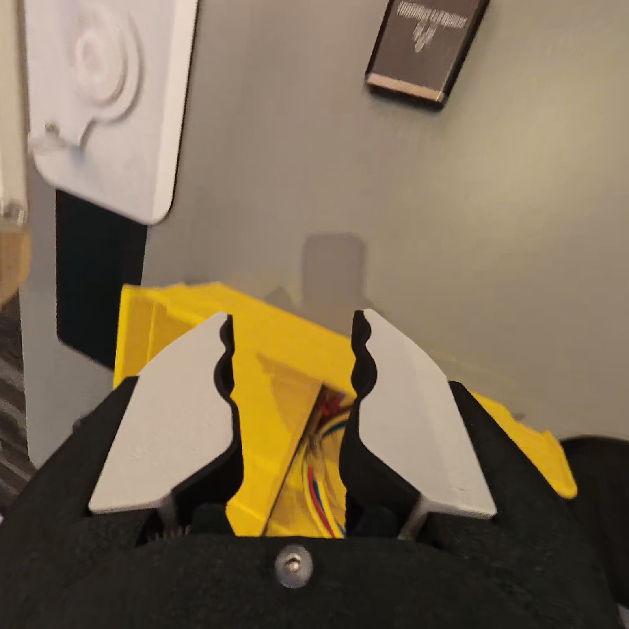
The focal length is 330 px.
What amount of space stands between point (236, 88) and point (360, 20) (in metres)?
0.096

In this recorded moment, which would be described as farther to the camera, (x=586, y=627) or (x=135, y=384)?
(x=135, y=384)

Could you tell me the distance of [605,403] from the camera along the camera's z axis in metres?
0.240

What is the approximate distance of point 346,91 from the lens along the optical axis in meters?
0.237

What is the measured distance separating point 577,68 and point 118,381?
1.149 feet

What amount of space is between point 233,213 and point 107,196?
134 mm

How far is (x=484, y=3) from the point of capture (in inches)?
7.52

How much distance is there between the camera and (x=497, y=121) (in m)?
0.218

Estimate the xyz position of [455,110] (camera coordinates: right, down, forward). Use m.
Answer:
(0.088, -0.127, 0.223)

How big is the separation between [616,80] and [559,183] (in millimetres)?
53

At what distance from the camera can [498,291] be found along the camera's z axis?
24.2 cm

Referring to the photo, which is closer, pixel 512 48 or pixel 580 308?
pixel 512 48

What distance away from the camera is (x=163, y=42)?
25.9 cm

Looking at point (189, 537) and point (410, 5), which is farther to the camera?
point (410, 5)

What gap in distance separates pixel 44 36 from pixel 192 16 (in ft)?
0.478

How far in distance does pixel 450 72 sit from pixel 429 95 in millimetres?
14

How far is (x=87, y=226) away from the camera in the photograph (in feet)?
1.090

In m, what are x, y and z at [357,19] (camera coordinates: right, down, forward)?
(0.026, -0.186, 0.225)

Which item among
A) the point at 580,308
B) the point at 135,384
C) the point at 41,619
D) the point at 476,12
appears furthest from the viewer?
the point at 580,308

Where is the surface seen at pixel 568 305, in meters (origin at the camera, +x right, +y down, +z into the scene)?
(0.170, -0.004, 0.232)

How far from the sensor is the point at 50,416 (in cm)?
44.3

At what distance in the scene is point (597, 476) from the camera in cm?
23.7

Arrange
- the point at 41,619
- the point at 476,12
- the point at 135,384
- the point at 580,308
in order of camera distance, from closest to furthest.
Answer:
the point at 41,619 → the point at 135,384 → the point at 476,12 → the point at 580,308
